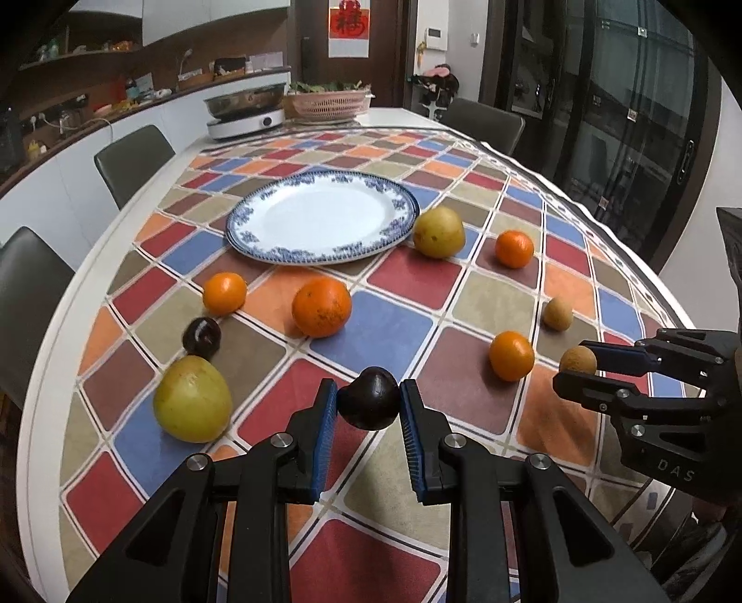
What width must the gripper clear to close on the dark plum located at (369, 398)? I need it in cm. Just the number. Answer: 2.7
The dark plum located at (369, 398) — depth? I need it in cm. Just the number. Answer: 11.1
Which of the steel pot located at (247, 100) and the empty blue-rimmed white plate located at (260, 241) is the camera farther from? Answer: steel pot
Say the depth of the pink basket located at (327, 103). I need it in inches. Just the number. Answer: 24.5
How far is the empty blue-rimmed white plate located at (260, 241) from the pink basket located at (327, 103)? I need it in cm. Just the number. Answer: 62.5
